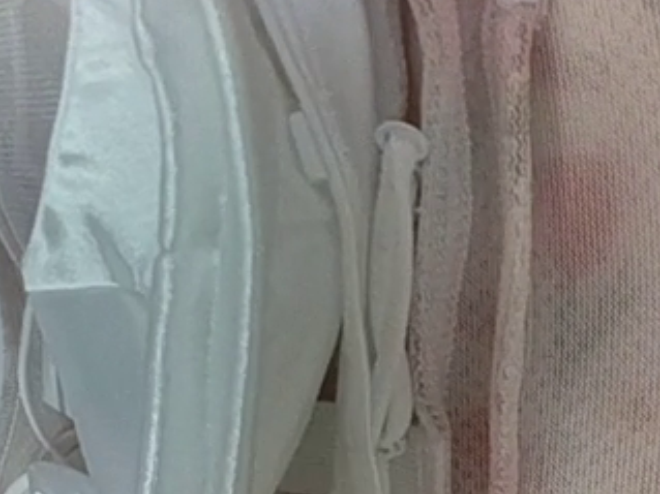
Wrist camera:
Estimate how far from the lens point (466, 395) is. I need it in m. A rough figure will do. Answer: 0.12m
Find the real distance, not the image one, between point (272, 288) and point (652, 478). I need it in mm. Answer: 73mm
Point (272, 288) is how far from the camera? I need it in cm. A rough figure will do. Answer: 11cm
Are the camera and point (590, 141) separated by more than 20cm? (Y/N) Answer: N
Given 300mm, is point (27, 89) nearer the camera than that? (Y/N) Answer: Y
